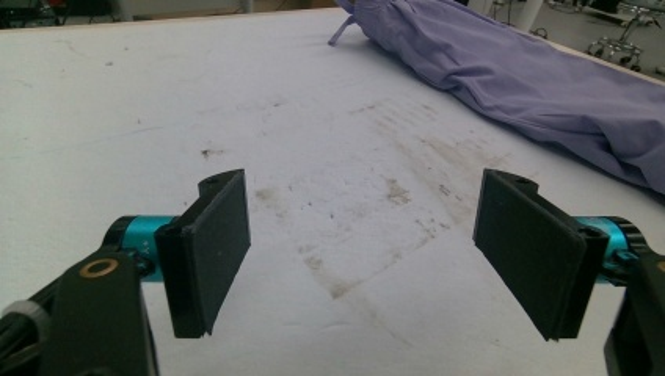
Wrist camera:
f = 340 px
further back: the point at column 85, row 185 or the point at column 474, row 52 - The point at column 474, row 52.
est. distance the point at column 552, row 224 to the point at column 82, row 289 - 4 inches.
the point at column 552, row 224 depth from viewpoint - 3 inches.
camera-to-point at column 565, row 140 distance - 10 inches.
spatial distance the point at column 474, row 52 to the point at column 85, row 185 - 14 inches.
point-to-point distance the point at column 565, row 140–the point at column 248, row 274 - 9 inches.
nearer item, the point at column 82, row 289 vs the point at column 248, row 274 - The point at column 82, row 289.
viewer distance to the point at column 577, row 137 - 10 inches.
